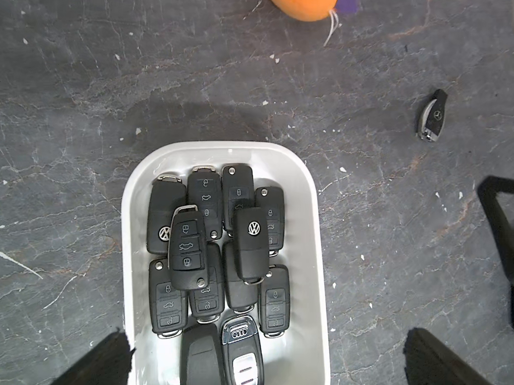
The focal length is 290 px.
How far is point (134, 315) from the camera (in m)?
0.209
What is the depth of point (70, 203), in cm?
25.4
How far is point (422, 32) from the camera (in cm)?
42.1
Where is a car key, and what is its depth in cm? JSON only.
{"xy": [204, 181], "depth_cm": 27.8}
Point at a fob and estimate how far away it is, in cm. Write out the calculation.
Location: (241, 337)
Edges: (224, 363), (262, 358)
Span in pixels = sqrt((262 - 224)^2 + (363 - 358)^2) = 38 px
Actual span: about 3.8 cm
Distance = focal length * actual span / span in pixels = 290 * 3.8 / 38 = 29.0 cm
